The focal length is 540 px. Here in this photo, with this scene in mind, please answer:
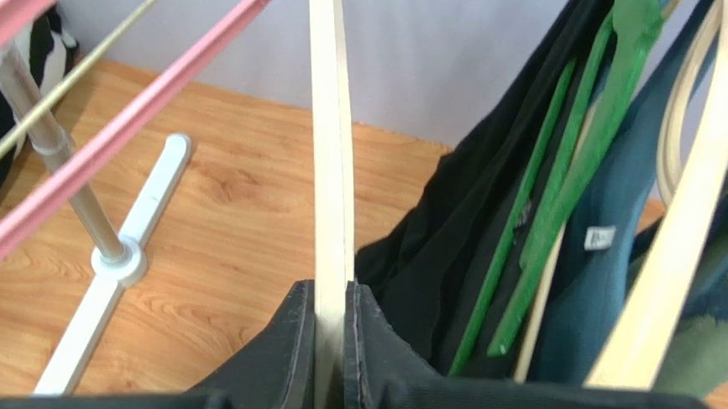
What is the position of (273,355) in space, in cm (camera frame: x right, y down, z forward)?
(-1.6, 2.6, 9.0)

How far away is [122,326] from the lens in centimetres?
58.8

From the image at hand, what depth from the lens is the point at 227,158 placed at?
72.1 cm

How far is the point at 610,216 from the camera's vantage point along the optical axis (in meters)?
0.262

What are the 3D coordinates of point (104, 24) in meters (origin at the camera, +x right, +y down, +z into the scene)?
(-0.357, -0.247, 0.729)

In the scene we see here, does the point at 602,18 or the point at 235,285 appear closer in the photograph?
the point at 602,18

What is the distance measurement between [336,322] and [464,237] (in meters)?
0.331

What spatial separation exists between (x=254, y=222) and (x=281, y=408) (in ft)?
2.044

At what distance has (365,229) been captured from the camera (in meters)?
0.689

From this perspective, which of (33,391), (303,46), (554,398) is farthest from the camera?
(303,46)

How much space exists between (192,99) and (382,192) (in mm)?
303

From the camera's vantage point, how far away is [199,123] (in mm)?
745

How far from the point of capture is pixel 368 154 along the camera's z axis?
75.0 centimetres

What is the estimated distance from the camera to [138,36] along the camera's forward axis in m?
0.733

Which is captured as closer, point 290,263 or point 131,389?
point 131,389

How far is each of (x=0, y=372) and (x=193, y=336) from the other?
0.681 ft

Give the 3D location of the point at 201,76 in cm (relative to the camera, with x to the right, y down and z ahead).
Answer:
(-23.4, -18.4, 77.3)

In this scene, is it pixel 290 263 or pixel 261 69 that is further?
pixel 261 69

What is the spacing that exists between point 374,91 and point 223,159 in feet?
0.719

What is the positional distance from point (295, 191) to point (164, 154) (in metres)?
0.176

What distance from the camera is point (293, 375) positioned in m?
0.081

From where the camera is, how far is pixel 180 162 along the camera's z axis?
692 millimetres

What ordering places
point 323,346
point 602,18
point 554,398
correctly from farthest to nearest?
1. point 602,18
2. point 323,346
3. point 554,398
